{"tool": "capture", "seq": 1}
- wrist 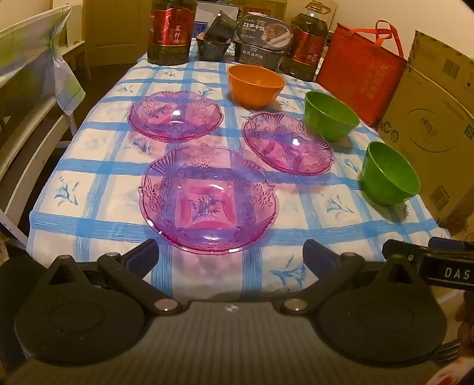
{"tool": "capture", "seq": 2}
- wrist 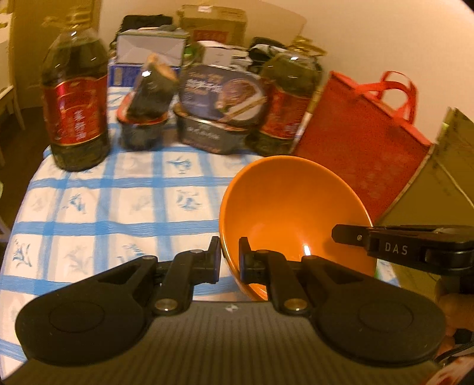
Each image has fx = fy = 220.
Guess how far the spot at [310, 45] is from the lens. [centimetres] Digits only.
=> 42.2
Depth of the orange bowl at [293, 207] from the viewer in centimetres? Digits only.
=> 22.2
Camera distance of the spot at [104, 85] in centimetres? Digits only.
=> 35.1
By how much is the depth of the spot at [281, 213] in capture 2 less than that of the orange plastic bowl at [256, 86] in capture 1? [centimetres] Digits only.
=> 22.5
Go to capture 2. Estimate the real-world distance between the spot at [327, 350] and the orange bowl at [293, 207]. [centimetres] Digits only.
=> 18.8
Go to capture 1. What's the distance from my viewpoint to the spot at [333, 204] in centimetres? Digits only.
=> 35.2
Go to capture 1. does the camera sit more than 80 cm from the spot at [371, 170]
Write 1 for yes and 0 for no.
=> 0
